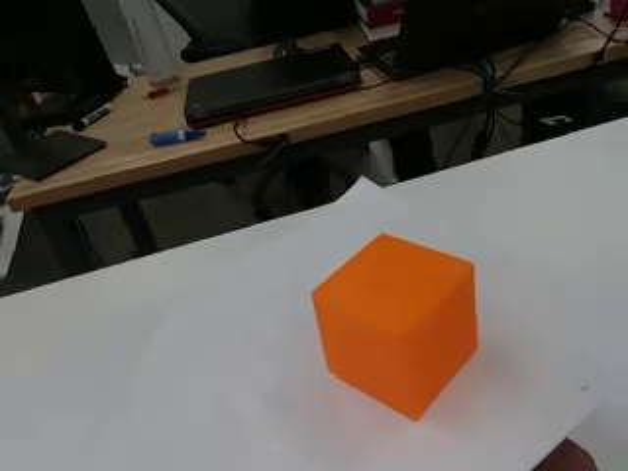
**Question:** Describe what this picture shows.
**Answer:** An orange cube sits on a white surface in the foreground, with a wooden desk behind it holding dark electronics, cables and a blue marker.

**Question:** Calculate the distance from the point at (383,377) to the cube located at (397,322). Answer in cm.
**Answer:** Measured point to point, the point at (383,377) and the cube located at (397,322) are 3.0 centimetres apart.

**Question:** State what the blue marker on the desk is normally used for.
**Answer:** It is normally used for writing or drawing.

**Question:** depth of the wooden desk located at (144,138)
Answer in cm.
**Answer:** The wooden desk located at (144,138) lies at roughly 122.2 centimetres from the camera.

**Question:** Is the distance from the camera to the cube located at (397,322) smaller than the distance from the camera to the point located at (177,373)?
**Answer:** yes

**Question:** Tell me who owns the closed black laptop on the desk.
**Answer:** I can't tell who owns it from the photo.

